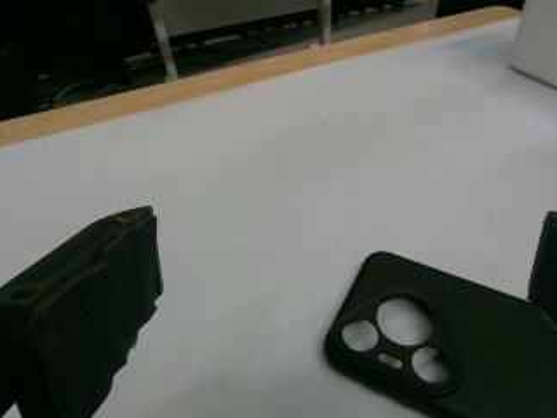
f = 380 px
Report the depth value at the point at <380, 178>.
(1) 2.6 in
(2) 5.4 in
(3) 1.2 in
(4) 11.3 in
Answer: 4
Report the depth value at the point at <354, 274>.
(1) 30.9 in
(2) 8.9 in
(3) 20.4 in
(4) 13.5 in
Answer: 2
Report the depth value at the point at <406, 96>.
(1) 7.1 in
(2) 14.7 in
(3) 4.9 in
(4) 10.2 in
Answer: 2
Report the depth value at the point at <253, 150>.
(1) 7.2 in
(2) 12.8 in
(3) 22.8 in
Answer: 2
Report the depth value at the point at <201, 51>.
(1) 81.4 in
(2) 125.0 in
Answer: 1
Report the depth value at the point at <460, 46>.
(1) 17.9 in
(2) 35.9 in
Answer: 1
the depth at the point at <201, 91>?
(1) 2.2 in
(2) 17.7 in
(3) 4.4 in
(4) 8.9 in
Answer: 2
